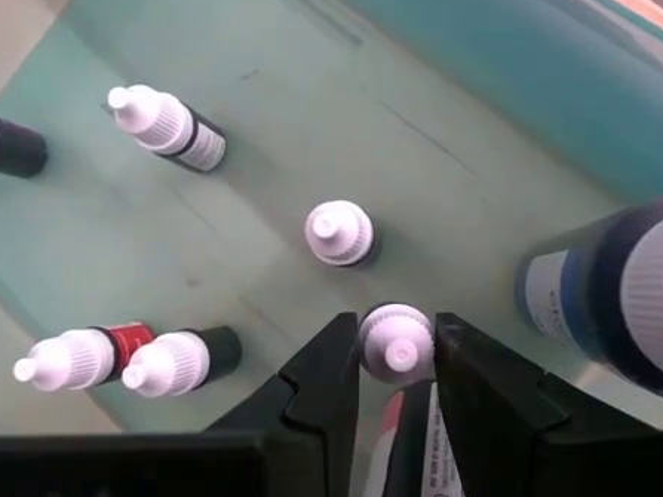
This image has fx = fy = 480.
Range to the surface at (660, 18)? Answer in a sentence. From the lens, the surface at (660, 18) is about 15.0 centimeters away.
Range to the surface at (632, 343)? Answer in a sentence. From the lens, the surface at (632, 343) is about 7.7 centimeters away.
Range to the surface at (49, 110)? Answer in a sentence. From the lens, the surface at (49, 110) is about 19.2 centimeters away.
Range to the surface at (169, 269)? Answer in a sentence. From the lens, the surface at (169, 269) is about 17.7 centimeters away.
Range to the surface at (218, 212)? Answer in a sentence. From the lens, the surface at (218, 212) is about 17.5 centimeters away.
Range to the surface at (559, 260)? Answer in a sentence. From the lens, the surface at (559, 260) is about 10.6 centimeters away.
